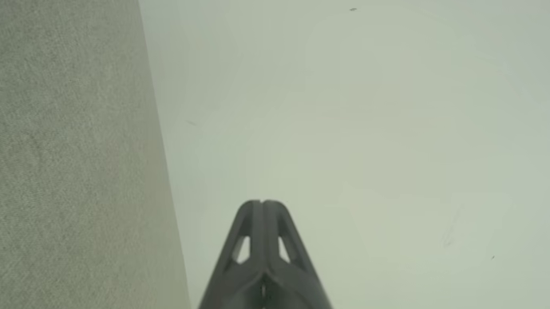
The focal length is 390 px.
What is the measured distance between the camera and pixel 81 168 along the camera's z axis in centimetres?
24.4

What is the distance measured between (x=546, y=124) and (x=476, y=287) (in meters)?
0.283

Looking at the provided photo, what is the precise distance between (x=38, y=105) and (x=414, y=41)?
44.8 centimetres

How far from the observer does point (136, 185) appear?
35.0cm

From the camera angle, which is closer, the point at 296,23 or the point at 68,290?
the point at 68,290

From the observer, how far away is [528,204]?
0.590 meters

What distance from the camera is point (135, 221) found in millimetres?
346

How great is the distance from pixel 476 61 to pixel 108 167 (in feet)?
1.520

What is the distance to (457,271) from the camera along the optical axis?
632 mm

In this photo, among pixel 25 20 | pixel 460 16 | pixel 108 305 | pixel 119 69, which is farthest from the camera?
pixel 460 16

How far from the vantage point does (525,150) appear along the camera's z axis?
559 mm

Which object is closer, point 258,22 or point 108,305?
point 108,305

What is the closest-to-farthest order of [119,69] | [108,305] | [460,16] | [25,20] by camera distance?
[25,20], [108,305], [119,69], [460,16]

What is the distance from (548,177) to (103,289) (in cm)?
61.1

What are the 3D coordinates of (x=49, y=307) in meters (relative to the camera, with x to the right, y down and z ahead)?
(-0.128, 0.086, 0.199)

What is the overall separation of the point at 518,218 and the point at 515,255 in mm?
69

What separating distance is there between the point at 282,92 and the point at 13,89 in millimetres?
386

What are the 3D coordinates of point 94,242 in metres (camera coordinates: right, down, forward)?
(-0.127, 0.061, 0.256)

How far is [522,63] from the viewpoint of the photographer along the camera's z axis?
516 mm

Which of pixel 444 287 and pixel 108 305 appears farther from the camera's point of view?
pixel 444 287

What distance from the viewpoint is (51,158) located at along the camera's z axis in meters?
0.208

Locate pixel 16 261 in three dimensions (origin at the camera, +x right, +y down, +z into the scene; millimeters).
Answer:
(-129, 53, 175)

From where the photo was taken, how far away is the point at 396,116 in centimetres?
54.5
